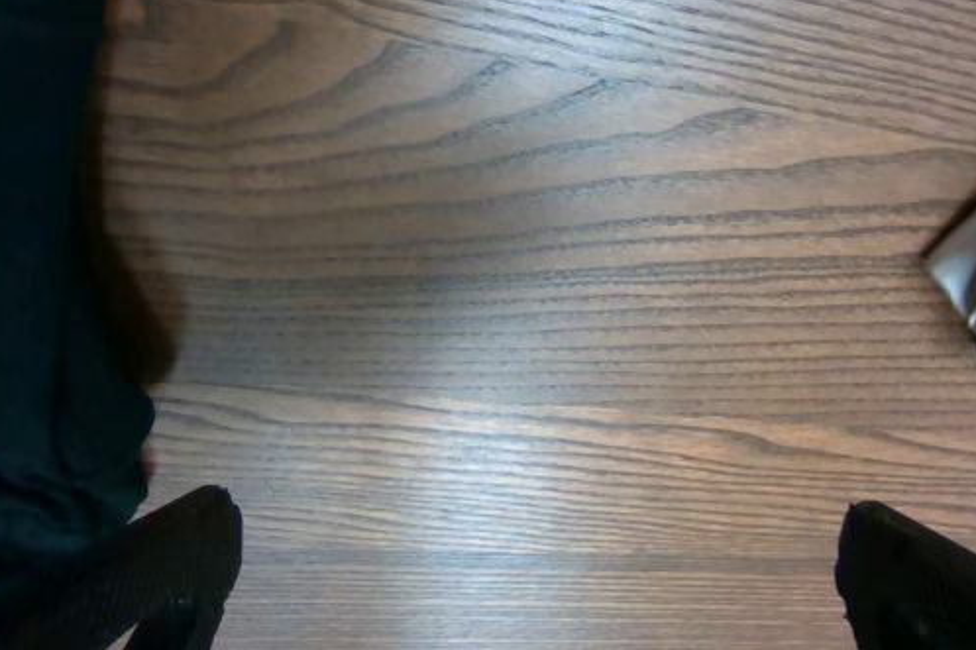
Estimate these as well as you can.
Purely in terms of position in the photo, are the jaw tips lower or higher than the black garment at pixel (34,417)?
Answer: lower
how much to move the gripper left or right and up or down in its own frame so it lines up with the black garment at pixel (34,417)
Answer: 5.5in left; 1.3in down
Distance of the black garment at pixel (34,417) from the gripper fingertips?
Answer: 6.3in
